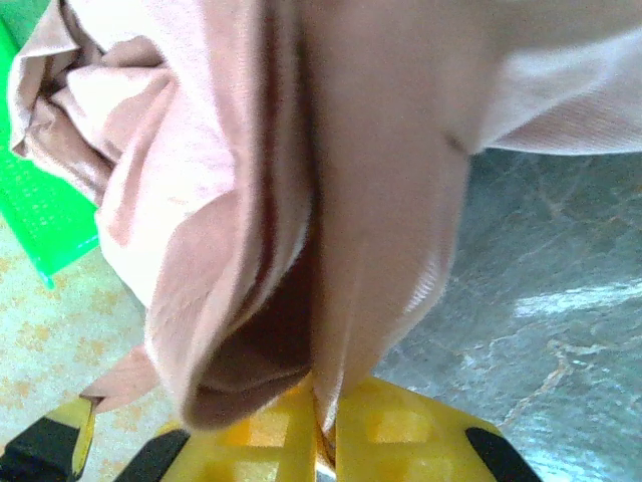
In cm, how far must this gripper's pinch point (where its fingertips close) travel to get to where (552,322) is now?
6.5

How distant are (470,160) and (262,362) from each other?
0.242ft

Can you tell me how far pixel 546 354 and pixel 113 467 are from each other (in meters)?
0.823

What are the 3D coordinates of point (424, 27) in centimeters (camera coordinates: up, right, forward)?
(4.1, 1.9, 7.6)

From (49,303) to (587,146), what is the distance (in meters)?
0.864

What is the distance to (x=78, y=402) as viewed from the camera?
38.9cm

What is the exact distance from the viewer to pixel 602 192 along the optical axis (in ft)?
0.279

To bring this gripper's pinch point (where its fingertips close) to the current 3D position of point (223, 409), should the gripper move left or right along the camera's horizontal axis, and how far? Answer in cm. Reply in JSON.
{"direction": "left", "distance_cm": 1.9}

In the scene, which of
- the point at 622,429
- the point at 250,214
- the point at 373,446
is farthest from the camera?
the point at 622,429

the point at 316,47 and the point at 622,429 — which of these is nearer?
the point at 316,47

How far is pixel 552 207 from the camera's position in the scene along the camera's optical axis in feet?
0.310

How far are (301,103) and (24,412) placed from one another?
32.81 inches

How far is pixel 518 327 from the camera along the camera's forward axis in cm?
11.7

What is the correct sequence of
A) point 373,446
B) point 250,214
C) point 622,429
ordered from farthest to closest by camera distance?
point 622,429
point 250,214
point 373,446

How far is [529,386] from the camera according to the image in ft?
0.405

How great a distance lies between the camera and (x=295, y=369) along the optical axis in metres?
0.088

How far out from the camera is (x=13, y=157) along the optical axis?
44.6 centimetres

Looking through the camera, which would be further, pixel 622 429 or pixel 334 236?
pixel 622 429

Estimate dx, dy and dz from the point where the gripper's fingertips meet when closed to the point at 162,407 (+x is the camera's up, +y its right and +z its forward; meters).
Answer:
(-0.295, -0.319, 0.667)

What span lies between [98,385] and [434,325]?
0.399 m

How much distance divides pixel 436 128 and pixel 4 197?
518 millimetres

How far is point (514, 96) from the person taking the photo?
0.080 m

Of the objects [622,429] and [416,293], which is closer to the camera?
[416,293]

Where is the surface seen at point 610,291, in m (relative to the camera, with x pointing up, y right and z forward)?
(-0.013, 0.068, 0.093)

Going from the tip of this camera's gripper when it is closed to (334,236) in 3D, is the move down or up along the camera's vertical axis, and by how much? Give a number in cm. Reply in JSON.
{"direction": "up", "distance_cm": 3.5}

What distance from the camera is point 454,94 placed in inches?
3.16

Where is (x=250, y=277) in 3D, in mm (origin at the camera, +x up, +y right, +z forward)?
(-8, -15, 80)
